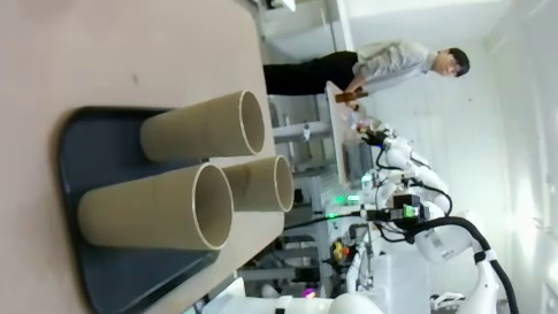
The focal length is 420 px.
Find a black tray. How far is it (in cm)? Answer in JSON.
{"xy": [99, 154], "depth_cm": 48.4}
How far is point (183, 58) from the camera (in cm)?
69.8
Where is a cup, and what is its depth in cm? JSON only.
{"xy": [181, 208], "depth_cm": 37.7}
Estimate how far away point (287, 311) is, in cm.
95.6
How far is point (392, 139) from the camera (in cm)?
236.9
